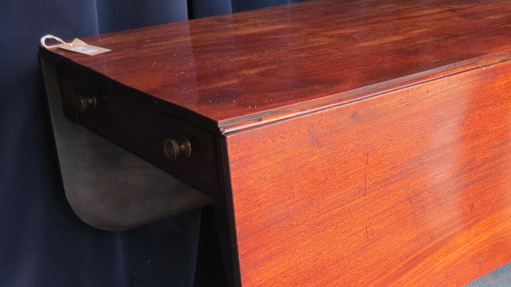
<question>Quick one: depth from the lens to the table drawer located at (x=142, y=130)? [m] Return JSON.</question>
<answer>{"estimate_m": 1.58}</answer>
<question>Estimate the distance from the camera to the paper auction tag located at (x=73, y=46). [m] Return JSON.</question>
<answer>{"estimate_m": 1.72}</answer>
